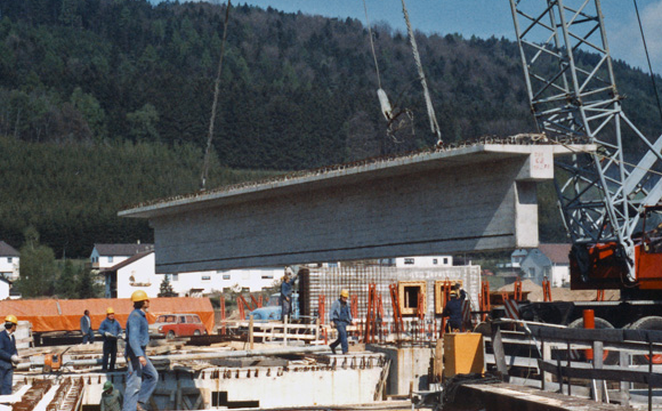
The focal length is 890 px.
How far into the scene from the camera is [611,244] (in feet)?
74.2

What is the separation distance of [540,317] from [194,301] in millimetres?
32922

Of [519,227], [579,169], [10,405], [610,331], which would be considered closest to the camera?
[610,331]

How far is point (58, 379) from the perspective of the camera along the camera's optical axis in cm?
2047

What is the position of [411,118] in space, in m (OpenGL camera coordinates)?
(2.12, 2.30, -23.51)

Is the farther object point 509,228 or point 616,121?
point 616,121

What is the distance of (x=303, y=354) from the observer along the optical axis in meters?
27.1

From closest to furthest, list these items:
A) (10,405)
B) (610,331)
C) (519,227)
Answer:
(610,331) < (10,405) < (519,227)

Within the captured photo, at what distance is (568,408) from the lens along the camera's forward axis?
966 cm

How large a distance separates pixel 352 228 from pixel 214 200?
23.4 ft

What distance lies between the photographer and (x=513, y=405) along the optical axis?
10.8 meters

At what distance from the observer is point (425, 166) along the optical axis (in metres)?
22.0

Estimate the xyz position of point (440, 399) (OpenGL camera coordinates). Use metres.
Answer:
(1.54, -2.74, -12.63)

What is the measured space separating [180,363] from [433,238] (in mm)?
7722

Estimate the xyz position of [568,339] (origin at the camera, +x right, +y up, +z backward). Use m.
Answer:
(2.95, -1.66, -11.10)

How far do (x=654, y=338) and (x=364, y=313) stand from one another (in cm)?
2768

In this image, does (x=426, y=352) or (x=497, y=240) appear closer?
(x=497, y=240)

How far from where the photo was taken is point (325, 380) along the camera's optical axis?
2446cm

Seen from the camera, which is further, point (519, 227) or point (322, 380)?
point (322, 380)

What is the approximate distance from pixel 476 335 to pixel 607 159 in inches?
500

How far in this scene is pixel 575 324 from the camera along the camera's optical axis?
20257 mm

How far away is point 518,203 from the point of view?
2017 centimetres

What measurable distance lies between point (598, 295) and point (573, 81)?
6326 mm
